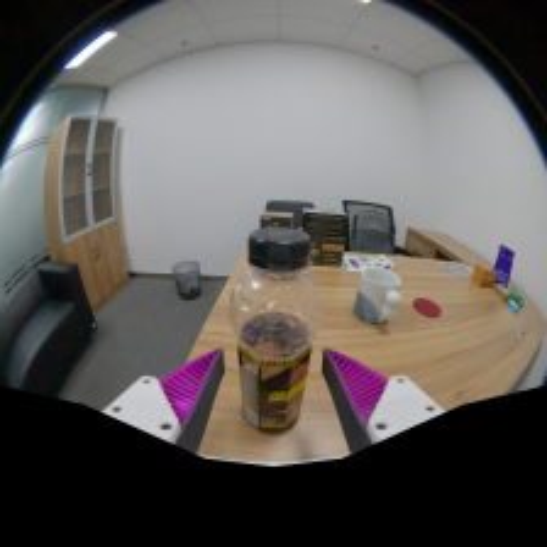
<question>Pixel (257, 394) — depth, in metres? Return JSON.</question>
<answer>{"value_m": 0.17}</answer>
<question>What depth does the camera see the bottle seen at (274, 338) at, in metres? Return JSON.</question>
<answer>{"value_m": 0.13}</answer>
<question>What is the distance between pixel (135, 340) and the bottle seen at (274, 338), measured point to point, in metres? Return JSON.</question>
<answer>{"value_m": 1.58}</answer>
